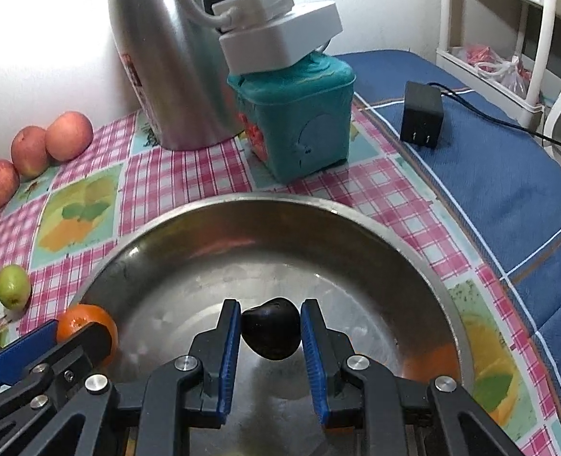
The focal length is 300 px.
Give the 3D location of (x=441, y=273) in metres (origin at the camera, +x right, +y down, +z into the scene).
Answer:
(0.106, 0.030, 0.171)

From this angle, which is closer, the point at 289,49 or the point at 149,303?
the point at 289,49

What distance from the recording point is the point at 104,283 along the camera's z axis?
0.543 ft

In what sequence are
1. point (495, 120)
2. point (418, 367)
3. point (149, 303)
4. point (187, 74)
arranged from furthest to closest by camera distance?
1. point (495, 120)
2. point (187, 74)
3. point (149, 303)
4. point (418, 367)

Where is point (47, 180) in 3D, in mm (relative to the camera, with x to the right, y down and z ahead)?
(-327, -70, 314)

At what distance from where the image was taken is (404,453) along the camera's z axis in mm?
45

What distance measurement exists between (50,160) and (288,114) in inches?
15.21

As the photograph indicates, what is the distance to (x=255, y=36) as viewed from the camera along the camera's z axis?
0.15m

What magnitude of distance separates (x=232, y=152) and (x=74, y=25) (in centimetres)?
31.2

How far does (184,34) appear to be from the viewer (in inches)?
7.86

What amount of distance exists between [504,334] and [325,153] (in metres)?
0.19

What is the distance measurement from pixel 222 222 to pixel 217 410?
0.443 feet

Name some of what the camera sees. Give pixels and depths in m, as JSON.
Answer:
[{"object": "bowl", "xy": [268, 203], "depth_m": 0.181}]

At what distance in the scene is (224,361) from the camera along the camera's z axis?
0.08 m

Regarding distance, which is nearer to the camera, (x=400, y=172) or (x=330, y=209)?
(x=330, y=209)

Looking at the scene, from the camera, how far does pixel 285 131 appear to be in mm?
194

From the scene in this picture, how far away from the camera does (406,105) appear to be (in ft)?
0.75

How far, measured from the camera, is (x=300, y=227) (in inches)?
7.10
